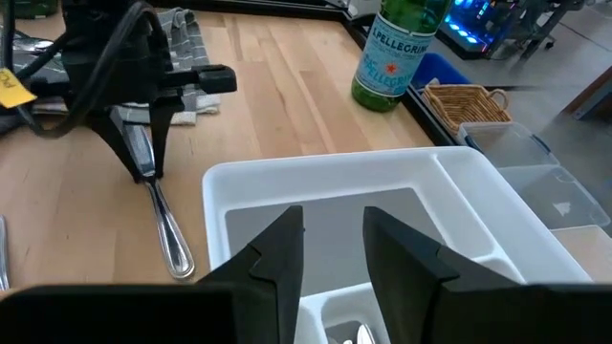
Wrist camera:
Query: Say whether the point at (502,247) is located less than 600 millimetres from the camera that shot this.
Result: yes
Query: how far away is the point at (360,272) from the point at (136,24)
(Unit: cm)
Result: Just about 26.1 centimetres.
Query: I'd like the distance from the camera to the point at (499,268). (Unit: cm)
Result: Estimated at 26.2 centimetres.
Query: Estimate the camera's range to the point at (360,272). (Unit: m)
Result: The point at (360,272) sits about 0.275 metres away.
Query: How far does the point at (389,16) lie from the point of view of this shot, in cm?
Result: Somewhere near 36.5 centimetres.
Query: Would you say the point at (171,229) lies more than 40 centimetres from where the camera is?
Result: no
